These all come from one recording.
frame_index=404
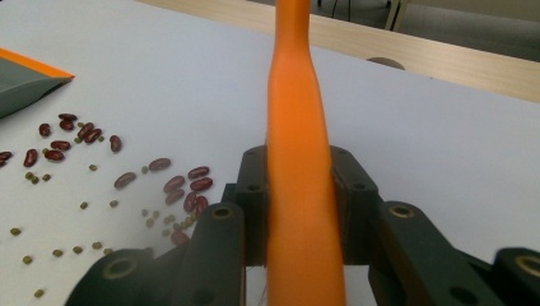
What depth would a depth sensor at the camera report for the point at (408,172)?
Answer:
By my estimate, the point at (408,172) is 0.20 m from the camera.
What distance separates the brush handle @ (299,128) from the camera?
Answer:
The camera depth at the brush handle @ (299,128) is 0.08 m.
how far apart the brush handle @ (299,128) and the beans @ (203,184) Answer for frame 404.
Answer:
The beans @ (203,184) lie at a distance from the brush handle @ (299,128) of about 0.14 m.
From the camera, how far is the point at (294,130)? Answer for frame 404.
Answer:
Along the camera's viewing axis, the point at (294,130) is 0.08 m out.
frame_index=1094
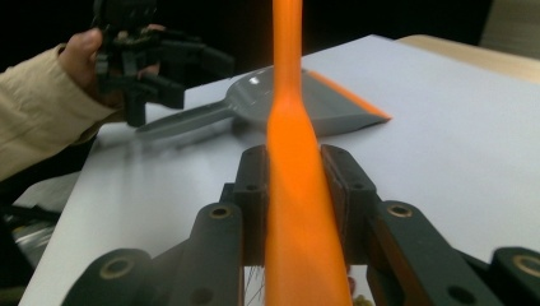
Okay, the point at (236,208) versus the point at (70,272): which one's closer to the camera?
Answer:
Measured from the camera, the closer of the point at (236,208) and the point at (70,272) is the point at (236,208).
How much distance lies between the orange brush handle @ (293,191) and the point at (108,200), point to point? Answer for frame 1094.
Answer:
The straight-line distance between the orange brush handle @ (293,191) and the point at (108,200) is 0.25 m.
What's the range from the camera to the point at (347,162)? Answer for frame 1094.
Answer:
The distance from the camera to the point at (347,162) is 0.09 m.
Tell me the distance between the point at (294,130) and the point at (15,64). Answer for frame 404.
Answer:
The estimated distance from the point at (15,64) to the point at (294,130) is 0.37 m.
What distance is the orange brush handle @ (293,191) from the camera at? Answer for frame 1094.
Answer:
From the lens, the orange brush handle @ (293,191) is about 0.09 m away.
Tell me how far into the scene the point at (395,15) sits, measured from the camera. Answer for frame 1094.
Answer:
The camera is separated from the point at (395,15) by 0.90 m.
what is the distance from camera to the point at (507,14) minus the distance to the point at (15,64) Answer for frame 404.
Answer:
The front-to-back separation from the point at (15,64) back to the point at (507,14) is 0.74 m.
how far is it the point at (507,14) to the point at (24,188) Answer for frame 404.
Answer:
From the point at (507,14) to the point at (24,188) it is 1.47 m.
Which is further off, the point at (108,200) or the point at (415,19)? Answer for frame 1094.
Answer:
Between the point at (415,19) and the point at (108,200), the one that lies farther from the camera is the point at (415,19).
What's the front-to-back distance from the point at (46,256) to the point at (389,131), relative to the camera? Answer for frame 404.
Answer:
The difference in camera distance, the point at (389,131) minus the point at (46,256), is 0.05 m.
